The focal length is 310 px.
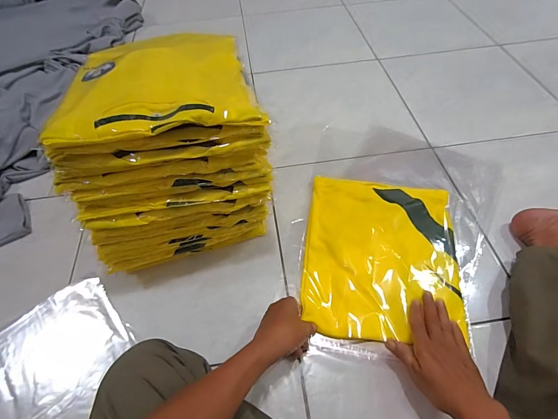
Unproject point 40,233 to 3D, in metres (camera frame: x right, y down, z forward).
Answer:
(-0.518, 0.053, 0.669)

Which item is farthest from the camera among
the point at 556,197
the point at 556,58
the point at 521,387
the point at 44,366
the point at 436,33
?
the point at 436,33

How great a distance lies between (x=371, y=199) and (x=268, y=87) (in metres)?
0.503

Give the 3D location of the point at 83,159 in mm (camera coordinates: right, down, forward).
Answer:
(-245, -63, 386)

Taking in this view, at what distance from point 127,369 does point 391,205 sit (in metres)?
0.527

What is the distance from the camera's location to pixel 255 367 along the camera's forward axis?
373mm

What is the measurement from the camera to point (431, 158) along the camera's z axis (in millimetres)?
741

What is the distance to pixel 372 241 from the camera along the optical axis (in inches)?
23.22

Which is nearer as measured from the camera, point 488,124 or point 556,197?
point 556,197

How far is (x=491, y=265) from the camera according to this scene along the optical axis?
0.577 metres

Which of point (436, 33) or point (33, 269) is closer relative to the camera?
point (33, 269)

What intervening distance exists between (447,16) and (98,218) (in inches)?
55.15

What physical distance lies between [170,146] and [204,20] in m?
1.203

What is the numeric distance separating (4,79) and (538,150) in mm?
1596

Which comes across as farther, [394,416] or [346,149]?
[346,149]

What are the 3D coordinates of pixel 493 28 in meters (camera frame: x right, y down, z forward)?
(0.782, -0.658, 1.121)

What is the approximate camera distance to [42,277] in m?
0.706

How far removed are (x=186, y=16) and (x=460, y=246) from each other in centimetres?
142.7

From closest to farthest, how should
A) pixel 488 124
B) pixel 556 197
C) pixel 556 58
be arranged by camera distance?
pixel 556 197, pixel 488 124, pixel 556 58

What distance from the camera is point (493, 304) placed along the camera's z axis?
1.748 ft

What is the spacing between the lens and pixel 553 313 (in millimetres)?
444

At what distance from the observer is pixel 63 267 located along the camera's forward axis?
732 millimetres

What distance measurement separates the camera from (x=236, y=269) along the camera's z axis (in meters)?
0.584
